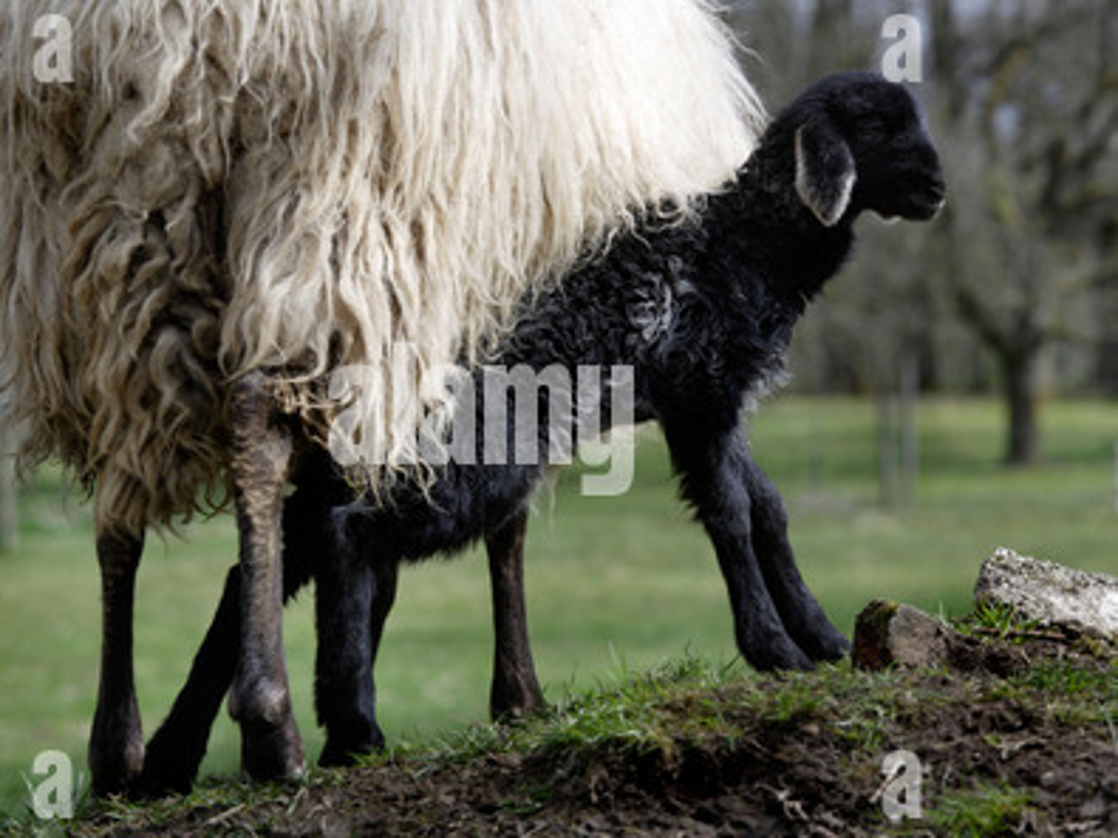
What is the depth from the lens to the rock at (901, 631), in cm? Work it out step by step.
Opposite edges: (853, 635), (951, 635)
Actual size parallel to the image plane ≈ 25.0 cm
Size in pixels = 951 - 853 = 98 px
Focal length ≈ 1590 px
Distance from the camera = focal length × actual size / size in pixels = 1590 × 25.0 / 98 = 405.6 cm
